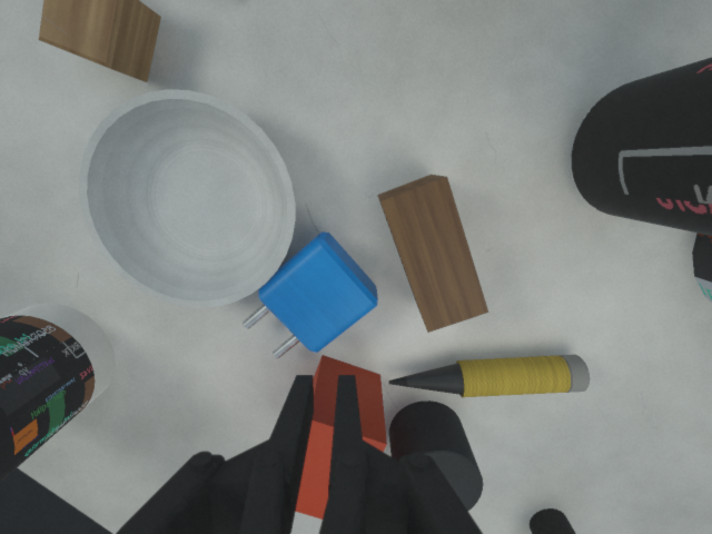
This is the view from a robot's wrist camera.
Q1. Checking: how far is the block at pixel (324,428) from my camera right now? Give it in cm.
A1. About 13.6cm.

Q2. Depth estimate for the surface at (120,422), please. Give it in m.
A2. About 0.193m.

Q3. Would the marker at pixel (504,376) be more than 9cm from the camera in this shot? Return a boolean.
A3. True

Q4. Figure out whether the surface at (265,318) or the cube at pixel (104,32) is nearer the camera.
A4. The cube at pixel (104,32).

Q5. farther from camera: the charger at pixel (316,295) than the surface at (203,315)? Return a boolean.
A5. False

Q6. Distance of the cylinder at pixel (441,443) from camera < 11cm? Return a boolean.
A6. False

